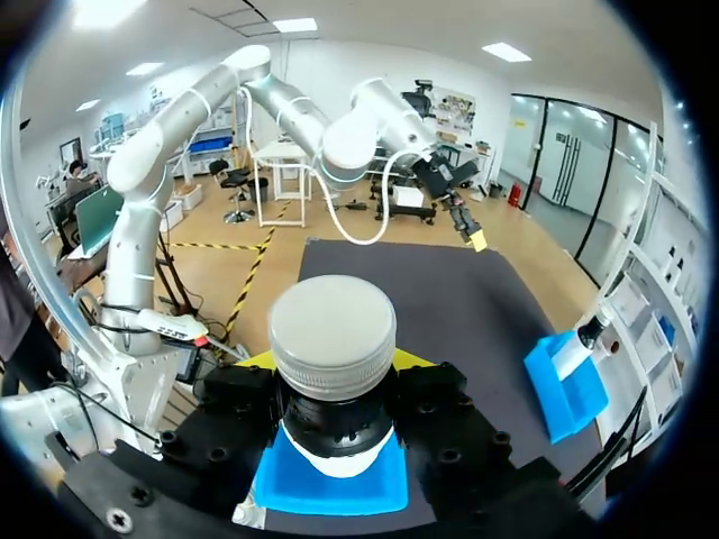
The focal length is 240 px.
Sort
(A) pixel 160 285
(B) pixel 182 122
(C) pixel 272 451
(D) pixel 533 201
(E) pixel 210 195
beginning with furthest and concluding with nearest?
(D) pixel 533 201 > (E) pixel 210 195 > (A) pixel 160 285 > (B) pixel 182 122 > (C) pixel 272 451

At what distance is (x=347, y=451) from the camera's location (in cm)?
8.1

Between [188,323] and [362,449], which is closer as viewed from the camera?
[362,449]

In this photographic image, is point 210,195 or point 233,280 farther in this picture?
point 210,195

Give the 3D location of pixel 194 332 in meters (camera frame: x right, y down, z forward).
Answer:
(-0.300, 0.139, 0.387)

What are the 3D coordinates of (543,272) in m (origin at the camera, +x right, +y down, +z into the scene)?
(2.179, 0.104, 1.965)

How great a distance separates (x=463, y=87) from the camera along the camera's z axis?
3083 millimetres

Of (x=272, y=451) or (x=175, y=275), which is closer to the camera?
(x=272, y=451)

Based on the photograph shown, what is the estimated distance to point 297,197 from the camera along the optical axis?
2811 millimetres

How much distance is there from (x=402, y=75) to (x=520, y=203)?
3148 millimetres

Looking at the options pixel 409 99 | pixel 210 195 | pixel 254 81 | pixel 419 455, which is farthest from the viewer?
pixel 210 195

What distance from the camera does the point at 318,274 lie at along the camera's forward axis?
0.575 metres

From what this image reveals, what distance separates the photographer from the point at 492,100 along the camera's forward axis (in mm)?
3144

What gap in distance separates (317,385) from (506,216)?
3.948 metres

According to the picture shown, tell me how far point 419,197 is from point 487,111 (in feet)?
10.064

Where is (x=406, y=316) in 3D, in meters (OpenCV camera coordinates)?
(0.127, 0.114, 0.489)

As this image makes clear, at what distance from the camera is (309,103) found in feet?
1.473

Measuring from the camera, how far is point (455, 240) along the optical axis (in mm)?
2308

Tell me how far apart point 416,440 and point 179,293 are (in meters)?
1.755

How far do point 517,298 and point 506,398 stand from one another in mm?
331

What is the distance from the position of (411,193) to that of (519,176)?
2913 millimetres

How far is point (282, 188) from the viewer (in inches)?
114.44

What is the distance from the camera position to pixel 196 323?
0.396 m
